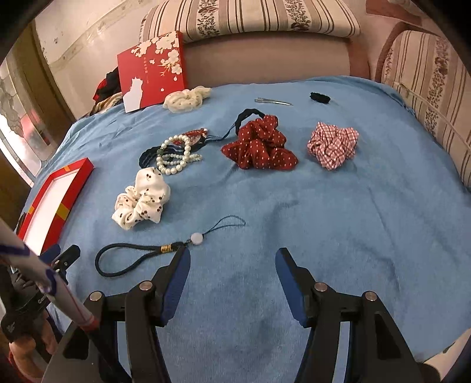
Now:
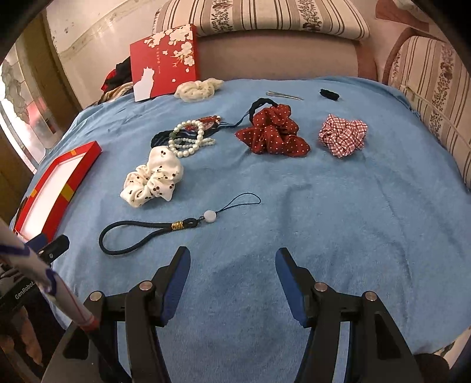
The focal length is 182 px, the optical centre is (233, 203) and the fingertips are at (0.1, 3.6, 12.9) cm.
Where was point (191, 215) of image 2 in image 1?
[179, 237]
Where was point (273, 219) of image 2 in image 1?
[260, 239]
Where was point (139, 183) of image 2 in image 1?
[129, 206]
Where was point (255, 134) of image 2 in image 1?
[241, 149]
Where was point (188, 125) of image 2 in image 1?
[175, 140]
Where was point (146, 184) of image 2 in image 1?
[135, 207]
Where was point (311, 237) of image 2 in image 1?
[298, 257]
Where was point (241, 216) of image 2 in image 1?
[228, 237]
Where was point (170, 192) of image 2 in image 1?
[158, 214]
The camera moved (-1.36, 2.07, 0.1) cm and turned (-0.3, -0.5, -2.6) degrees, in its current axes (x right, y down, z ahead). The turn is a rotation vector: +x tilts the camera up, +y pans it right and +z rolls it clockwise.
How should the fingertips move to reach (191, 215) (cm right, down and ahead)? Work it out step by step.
Same point in image 1: (179, 237)
Lens distortion: too large to triangulate
Estimated depth ≈ 19.1 cm
Right of the camera = (x − centre x) × depth ÷ focal length = (191 − 233) × 19.1 ÷ 182 = -4.4 cm
Down from the camera = (y − centre y) × depth ÷ focal length = (215 − 203) × 19.1 ÷ 182 = 1.3 cm
From the fingertips = (right, down, depth) − fingertips = (-4.4, 1.3, 19.1) − (0.1, 3.6, 12.9) = (-4.5, -2.3, 6.2) cm
Would the fingertips close on that exact spot? no
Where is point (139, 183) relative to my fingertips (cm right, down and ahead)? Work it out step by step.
Same point in image 1: (129, 206)
Lens distortion: too large to triangulate
Estimated depth ≈ 19.9 cm
Right of the camera ≈ -11.3 cm
Down from the camera ≈ -2.4 cm
From the fingertips = (right, down, depth) − fingertips = (-11.3, -2.4, 19.9) − (0.1, 3.6, 12.9) = (-11.4, -6.0, 7.0) cm
Would the fingertips close on that exact spot? no
